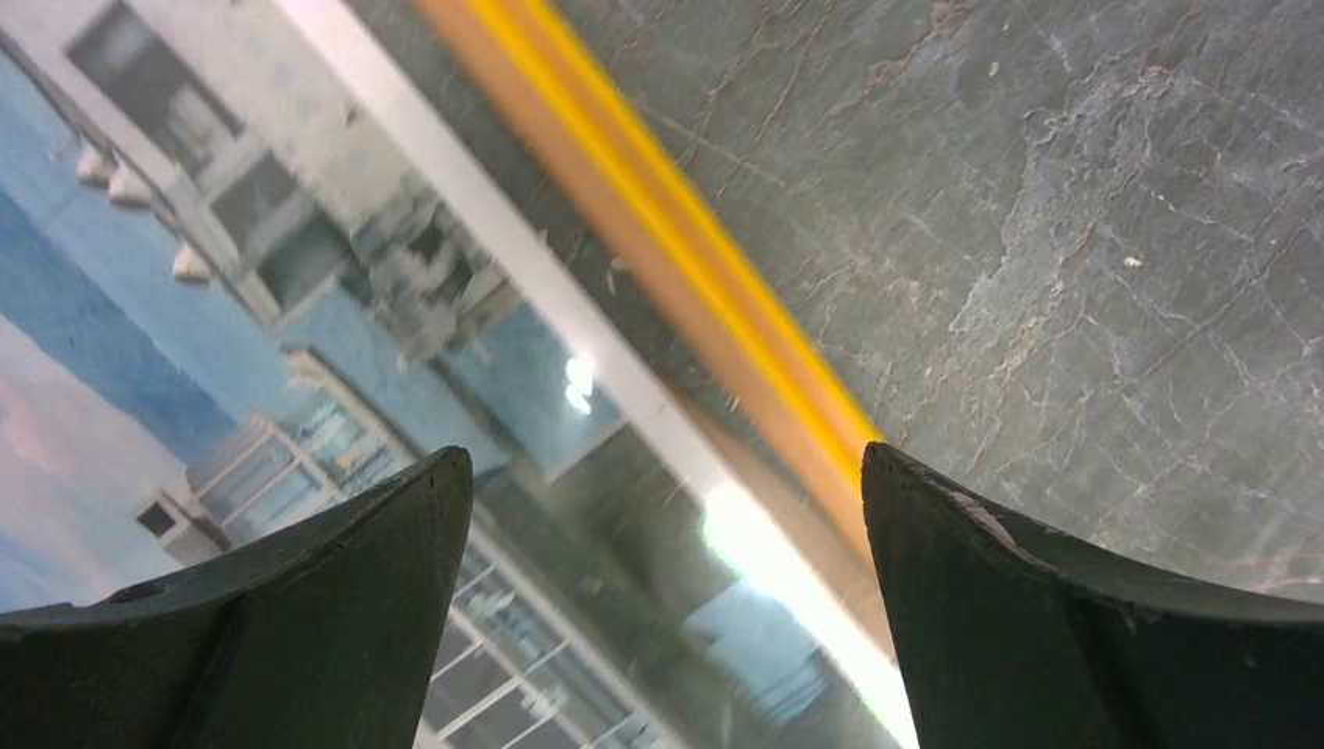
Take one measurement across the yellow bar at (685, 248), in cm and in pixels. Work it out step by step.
Actual size ~ 2.9 cm
Edges: (640, 284), (717, 223)
Apparent size = sqrt((717 - 640)**2 + (284 - 223)**2) = 98 px
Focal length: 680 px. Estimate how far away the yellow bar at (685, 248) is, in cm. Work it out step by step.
Depth = focal length * actual size / apparent size = 680 * 2.9 / 98 = 20.1 cm
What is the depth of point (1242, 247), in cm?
21.0
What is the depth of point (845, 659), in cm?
23.1
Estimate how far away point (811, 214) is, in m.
0.20
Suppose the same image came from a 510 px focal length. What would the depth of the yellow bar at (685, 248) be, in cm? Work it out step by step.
Depth = focal length * actual size / apparent size = 510 * 2.9 / 98 = 15.1 cm
